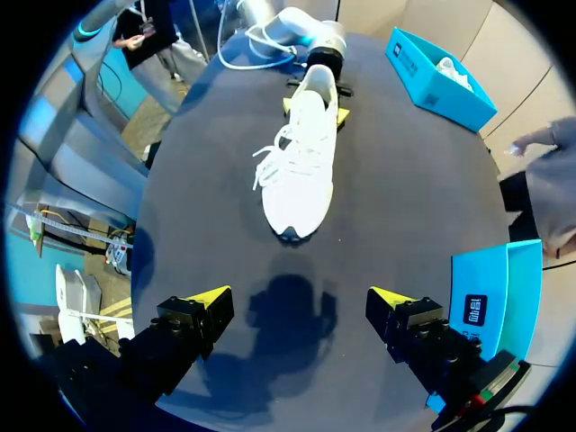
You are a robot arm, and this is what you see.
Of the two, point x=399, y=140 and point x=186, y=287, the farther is point x=399, y=140.
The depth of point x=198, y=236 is 0.285 m.
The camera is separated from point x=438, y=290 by 0.270 m.
